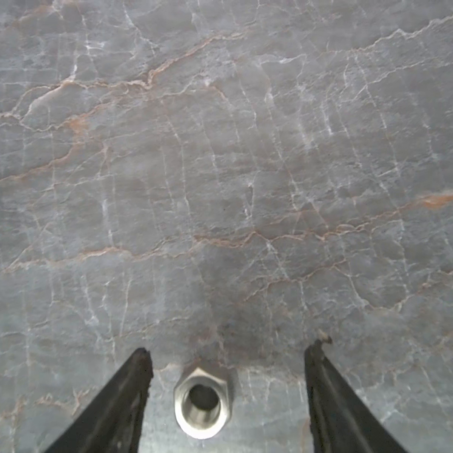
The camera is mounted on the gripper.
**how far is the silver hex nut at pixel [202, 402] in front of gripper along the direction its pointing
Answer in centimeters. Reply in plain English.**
I'd say 0.9 cm.

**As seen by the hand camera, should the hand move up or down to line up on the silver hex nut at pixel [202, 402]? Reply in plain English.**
I'd say down.

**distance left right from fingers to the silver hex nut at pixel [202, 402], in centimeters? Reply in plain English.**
Around 1.0 cm to the left.

